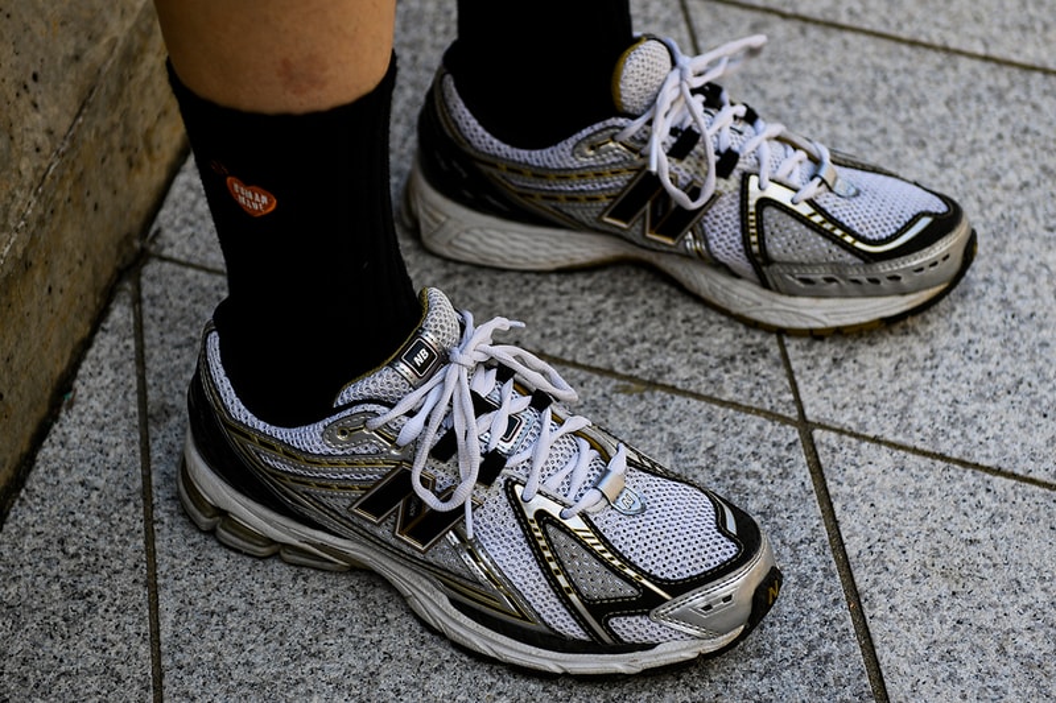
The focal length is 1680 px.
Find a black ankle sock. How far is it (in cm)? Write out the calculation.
Location: (304, 247)
Edges: (288, 115), (320, 416)
Size in the image = sqrt((320 - 288)**2 + (416 - 115)**2) = 303 px
Physical size ~ 12.5 cm
Distance from the camera = focal length * physical size / size in the image = 1680 * 12.5 / 303 = 69.3 cm
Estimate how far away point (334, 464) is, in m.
0.738
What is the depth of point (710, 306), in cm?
93.3
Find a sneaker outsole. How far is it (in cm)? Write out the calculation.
Location: (415, 590)
Edges: (182, 505), (737, 642)
Size in the image = sqrt((737 - 182)**2 + (642 - 505)**2) = 572 px
Physical size ~ 26.4 cm
Distance from the camera = focal length * physical size / size in the image = 1680 * 26.4 / 572 = 77.5 cm
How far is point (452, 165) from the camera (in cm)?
91.3
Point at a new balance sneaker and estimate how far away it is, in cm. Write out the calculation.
Location: (485, 507)
Edges: (189, 406), (770, 602)
Size in the image = sqrt((770 - 189)**2 + (602 - 406)**2) = 613 px
Physical size ~ 27.0 cm
Distance from the camera = focal length * physical size / size in the image = 1680 * 27.0 / 613 = 74.0 cm
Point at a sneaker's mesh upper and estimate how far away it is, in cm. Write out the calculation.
Location: (495, 521)
Edges: (210, 375), (709, 569)
Size in the image = sqrt((709 - 210)**2 + (569 - 375)**2) = 535 px
Physical size ~ 23.6 cm
Distance from the camera = focal length * physical size / size in the image = 1680 * 23.6 / 535 = 74.1 cm
